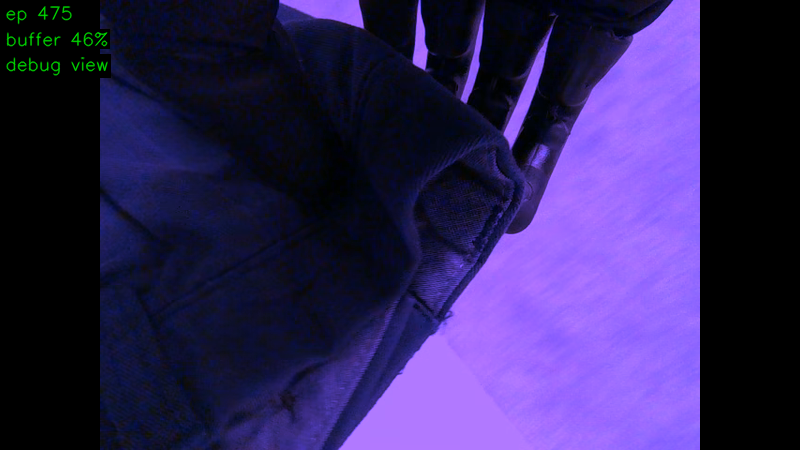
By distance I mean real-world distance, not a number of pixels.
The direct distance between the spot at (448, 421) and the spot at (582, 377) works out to twenty-one centimetres.
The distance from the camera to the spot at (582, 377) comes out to fifty-five centimetres.
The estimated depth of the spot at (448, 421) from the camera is fifty-two centimetres.
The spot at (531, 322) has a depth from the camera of fifty-seven centimetres.
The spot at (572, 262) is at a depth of fifty-four centimetres.
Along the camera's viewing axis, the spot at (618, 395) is fifty-three centimetres out.
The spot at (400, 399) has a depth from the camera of forty-eight centimetres.
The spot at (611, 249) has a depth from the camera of fifty-two centimetres.
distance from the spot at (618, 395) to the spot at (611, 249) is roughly twenty-one centimetres
